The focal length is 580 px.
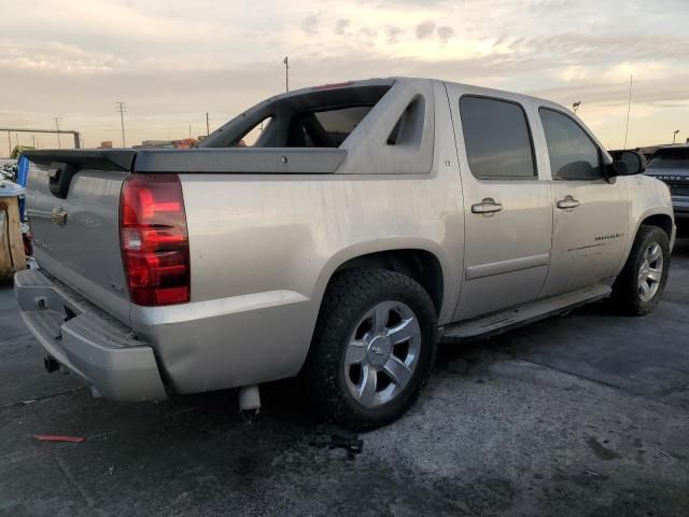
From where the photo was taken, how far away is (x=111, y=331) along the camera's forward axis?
95.5 inches

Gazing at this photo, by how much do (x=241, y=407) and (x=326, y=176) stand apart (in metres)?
1.12

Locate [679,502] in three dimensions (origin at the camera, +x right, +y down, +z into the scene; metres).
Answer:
(1.40, 1.02, 2.40)

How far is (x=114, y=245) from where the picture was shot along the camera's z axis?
2330 millimetres

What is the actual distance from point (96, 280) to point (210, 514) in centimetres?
114

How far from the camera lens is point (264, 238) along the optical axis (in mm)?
2389

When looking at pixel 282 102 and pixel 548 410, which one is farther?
pixel 282 102

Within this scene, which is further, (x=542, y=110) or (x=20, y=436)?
(x=542, y=110)

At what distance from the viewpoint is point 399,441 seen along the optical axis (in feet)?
9.60

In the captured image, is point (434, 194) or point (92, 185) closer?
point (92, 185)

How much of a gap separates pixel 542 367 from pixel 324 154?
2271 millimetres

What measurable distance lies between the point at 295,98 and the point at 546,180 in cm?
182

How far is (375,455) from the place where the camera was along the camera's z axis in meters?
2.79

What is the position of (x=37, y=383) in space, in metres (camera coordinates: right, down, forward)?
(-1.95, 0.80, 3.67)

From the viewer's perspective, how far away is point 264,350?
2502mm

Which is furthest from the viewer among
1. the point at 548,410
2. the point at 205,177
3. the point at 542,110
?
the point at 542,110

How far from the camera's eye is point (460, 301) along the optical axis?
11.3ft

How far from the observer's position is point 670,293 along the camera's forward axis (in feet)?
20.3

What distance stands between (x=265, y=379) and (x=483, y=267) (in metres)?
1.55

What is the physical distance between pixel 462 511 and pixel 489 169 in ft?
6.62

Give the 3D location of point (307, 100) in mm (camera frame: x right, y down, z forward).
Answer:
(-259, -1101, 4027)

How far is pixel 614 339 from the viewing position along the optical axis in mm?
4551

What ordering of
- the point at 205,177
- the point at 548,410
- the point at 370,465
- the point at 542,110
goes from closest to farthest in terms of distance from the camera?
the point at 205,177
the point at 370,465
the point at 548,410
the point at 542,110
